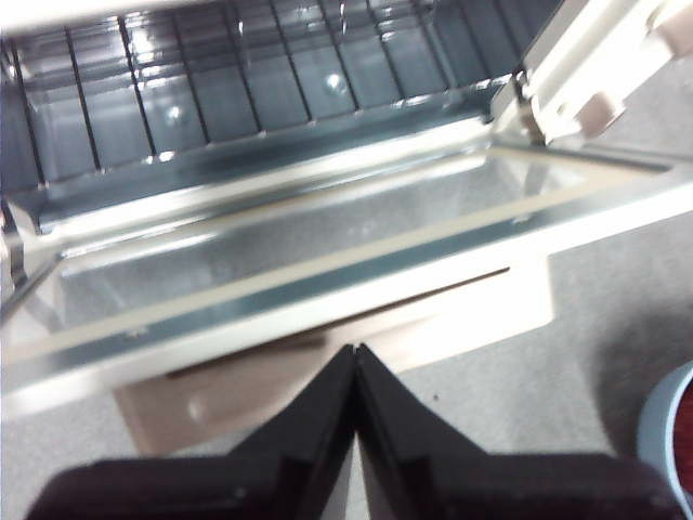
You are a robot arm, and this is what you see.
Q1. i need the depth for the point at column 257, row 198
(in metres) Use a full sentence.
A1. The distance from the camera to the point at column 257, row 198 is 0.262 metres.

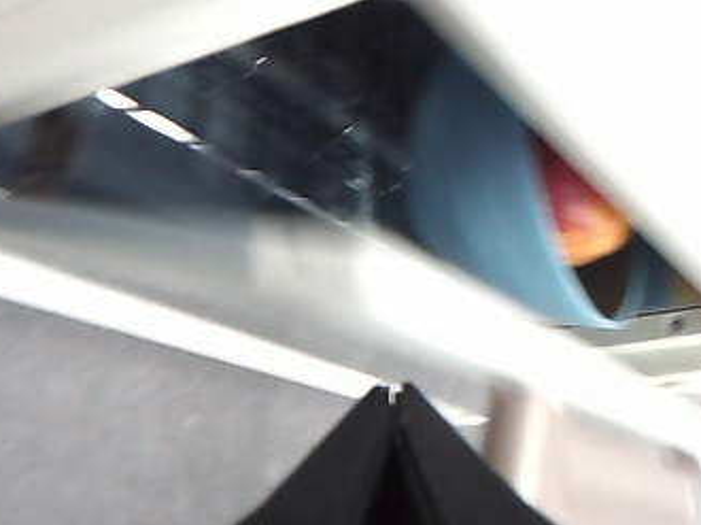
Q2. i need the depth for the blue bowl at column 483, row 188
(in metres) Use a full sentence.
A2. The distance from the camera to the blue bowl at column 483, row 188 is 0.309 metres.

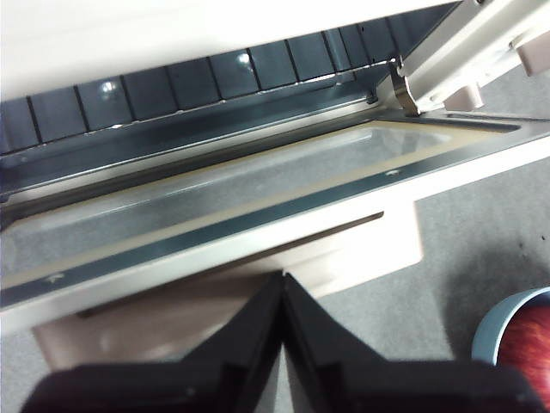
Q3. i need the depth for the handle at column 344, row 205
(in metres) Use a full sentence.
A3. The distance from the camera to the handle at column 344, row 205 is 0.120 metres.

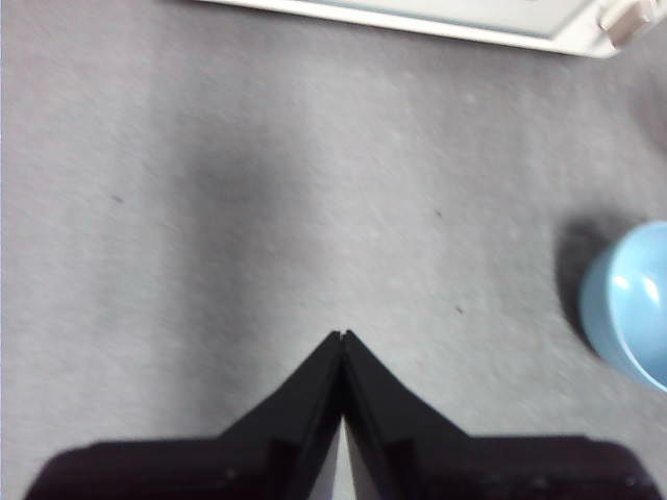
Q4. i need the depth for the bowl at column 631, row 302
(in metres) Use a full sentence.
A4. The distance from the camera to the bowl at column 631, row 302 is 0.373 metres.

